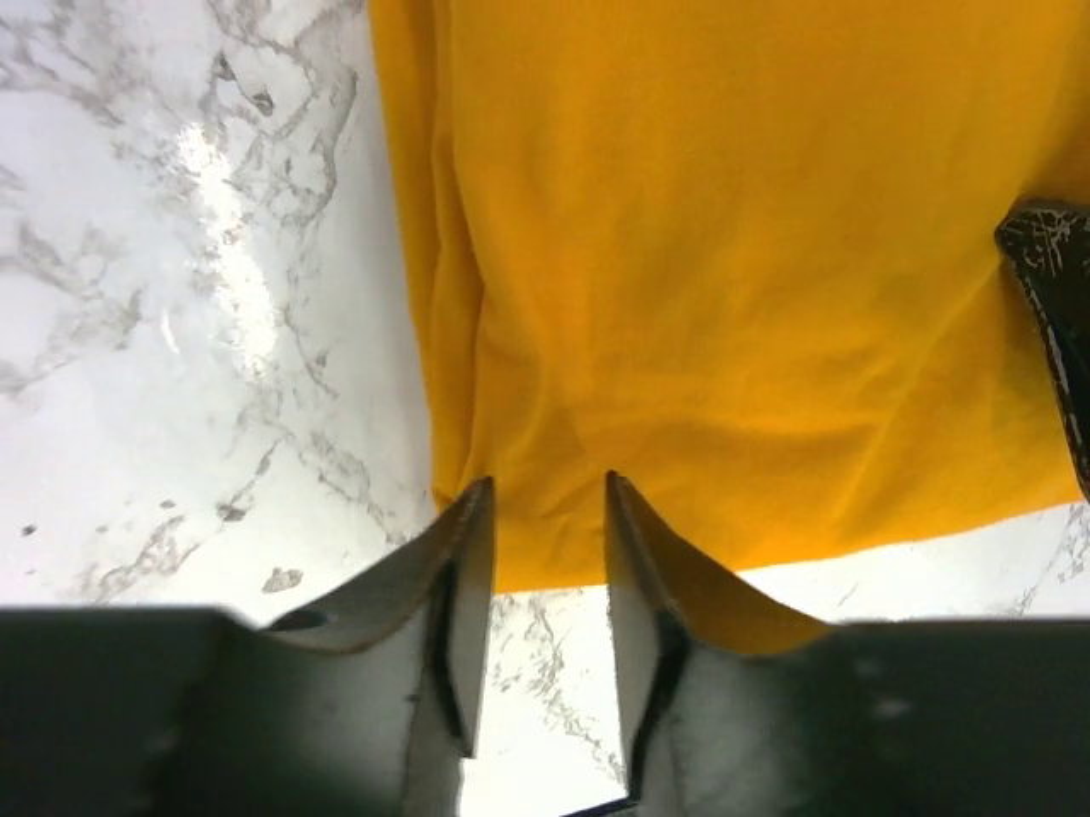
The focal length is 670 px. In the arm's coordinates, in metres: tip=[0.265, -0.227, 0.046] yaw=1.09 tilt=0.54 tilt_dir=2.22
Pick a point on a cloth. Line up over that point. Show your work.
Cloth: at (705, 273)
Spot straight below the gripper: (536, 473)
Gap right in the picture: about 0.034 m
Gap up in the picture: about 0.047 m
Picture right, in the arm's axes = (cos(yaw), sin(yaw)) = (cos(1.09), sin(1.09)) = (0.462, 0.887)
Picture up, in the arm's axes = (-sin(yaw), cos(yaw)) = (-0.887, 0.462)
Move = gap right * picture right + gap up * picture up = 0.034 * (0.462, 0.887) + 0.047 * (-0.887, 0.462) = (-0.026, 0.052) m
New position = tip + move = (0.265, -0.227) + (-0.026, 0.052) = (0.239, -0.175) m
Length of the move = sqrt((-0.026)^2 + 0.052^2) = 0.058 m
Lined up before the move (within 0.02 m)? 0.058 >= 0.02, so no
